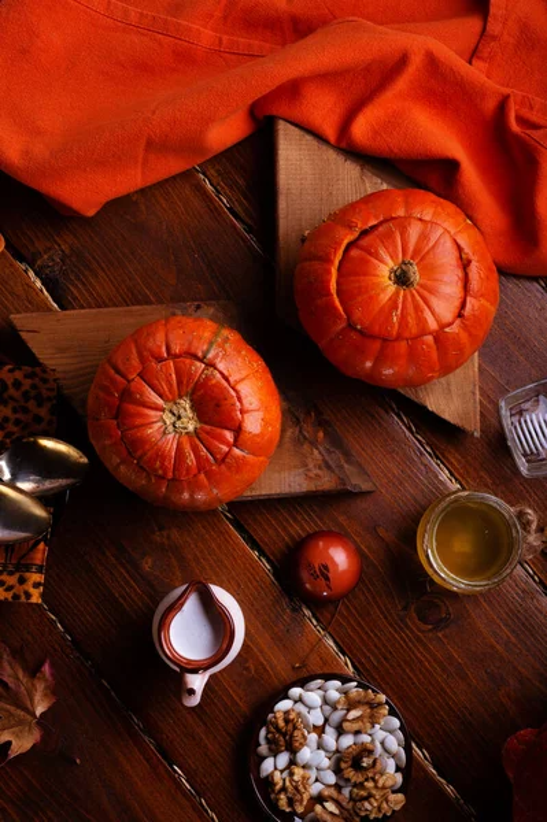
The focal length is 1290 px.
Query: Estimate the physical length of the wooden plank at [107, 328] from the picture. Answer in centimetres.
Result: Probably 25.2 centimetres.
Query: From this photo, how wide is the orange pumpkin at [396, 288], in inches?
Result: About 4.7 inches.
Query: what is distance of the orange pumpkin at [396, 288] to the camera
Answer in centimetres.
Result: About 75.3 centimetres from the camera.
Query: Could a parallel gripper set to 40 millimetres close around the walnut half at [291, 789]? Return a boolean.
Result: True
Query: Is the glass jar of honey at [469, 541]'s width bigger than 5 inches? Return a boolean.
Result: False
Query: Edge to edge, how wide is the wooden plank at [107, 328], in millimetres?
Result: About 123 millimetres, judging by the image.
